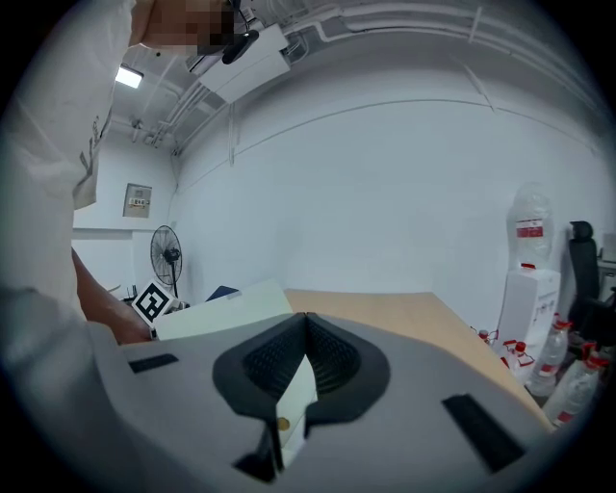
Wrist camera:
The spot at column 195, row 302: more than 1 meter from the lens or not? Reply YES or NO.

YES

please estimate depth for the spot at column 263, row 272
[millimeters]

The depth is 1190 millimeters.

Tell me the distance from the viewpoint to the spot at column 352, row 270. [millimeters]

It's 895 millimeters away.

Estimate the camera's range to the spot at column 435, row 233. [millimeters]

I'd estimate 693 millimeters.

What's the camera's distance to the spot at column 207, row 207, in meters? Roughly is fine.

Approximately 1.58 meters.

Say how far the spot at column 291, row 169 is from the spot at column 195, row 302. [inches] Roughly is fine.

I'd say 87 inches.

